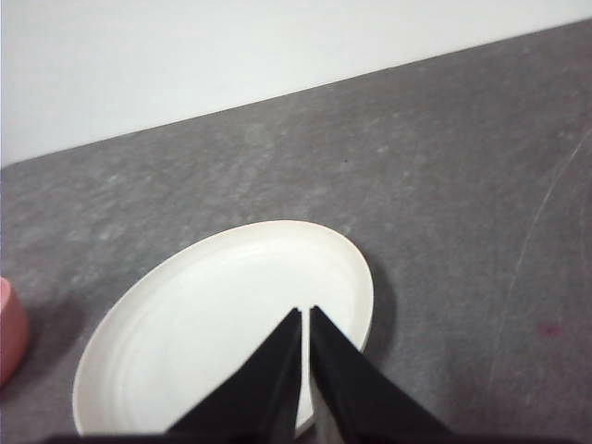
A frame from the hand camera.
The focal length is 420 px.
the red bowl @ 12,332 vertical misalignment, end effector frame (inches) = 4.7 down
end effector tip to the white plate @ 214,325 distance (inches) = 7.6
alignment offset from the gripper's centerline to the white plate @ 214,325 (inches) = 2.5 left / 4.2 down
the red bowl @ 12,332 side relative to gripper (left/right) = left
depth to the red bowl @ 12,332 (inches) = 12.3
